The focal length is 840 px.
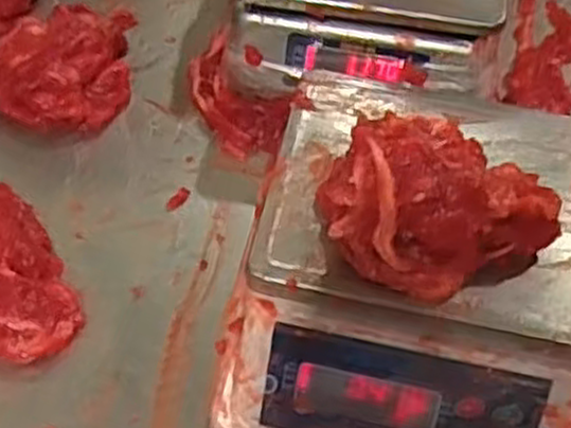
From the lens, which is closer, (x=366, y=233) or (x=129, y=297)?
(x=366, y=233)

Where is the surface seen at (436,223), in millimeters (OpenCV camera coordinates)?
(81, 5, 450)

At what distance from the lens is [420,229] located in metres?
0.45

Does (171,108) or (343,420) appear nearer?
(343,420)

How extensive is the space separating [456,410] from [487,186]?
0.454ft

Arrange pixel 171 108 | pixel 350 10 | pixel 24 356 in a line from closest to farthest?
pixel 24 356
pixel 350 10
pixel 171 108

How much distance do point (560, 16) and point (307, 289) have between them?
0.48 meters

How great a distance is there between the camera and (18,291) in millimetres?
608

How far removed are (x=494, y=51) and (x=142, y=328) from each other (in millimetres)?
357

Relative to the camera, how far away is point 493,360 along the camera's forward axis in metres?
0.49

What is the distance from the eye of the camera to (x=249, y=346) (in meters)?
0.51

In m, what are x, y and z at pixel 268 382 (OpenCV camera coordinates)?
(-0.010, 0.104, 0.516)

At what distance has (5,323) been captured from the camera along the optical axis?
59.0cm

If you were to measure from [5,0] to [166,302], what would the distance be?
0.37 m

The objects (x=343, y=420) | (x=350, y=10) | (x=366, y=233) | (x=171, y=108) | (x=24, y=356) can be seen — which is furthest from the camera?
(x=171, y=108)

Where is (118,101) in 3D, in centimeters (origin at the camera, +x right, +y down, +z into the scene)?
(-14.8, -10.0, 74.4)

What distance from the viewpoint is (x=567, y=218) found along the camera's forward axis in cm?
51.3

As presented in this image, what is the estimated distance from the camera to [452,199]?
1.480 ft

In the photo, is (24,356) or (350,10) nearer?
(24,356)

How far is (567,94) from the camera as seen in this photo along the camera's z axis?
0.76 metres

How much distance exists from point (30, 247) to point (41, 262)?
1.5cm

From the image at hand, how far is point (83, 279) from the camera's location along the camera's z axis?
642 millimetres

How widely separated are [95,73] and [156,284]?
0.21 meters
